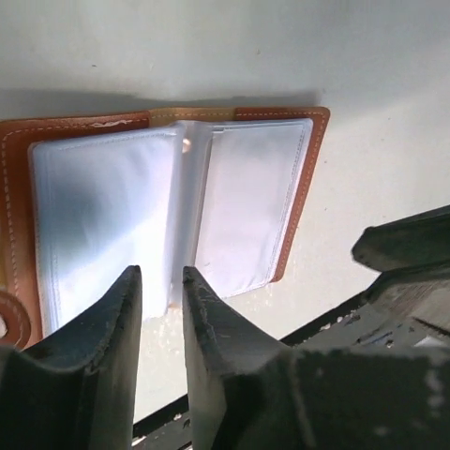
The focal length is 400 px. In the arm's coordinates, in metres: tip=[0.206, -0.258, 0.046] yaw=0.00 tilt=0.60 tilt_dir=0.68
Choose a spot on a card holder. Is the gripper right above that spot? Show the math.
Card holder: at (120, 192)
Going straight down, the gripper lands at: (127, 237)
Offset right in the picture ≈ -0.002 m
Offset up in the picture ≈ 0.021 m
Picture right, in the arm's axes = (cos(yaw), sin(yaw)) = (cos(0.00), sin(0.00)) = (1.000, 0.000)
Picture up, in the arm's axes = (-sin(yaw), cos(yaw)) = (0.000, 1.000)
Move = offset right × picture right + offset up × picture up = -0.002 × (1.000, 0.000) + 0.021 × (0.000, 1.000) = (-0.002, 0.021) m
Goal = tip + move = (0.206, -0.258) + (-0.002, 0.021) = (0.204, -0.237) m
Distance to move = √((-0.002)² + 0.021²) = 0.021 m
Lined up (within 0.02 m)? 0.021 ≥ 0.02, so no
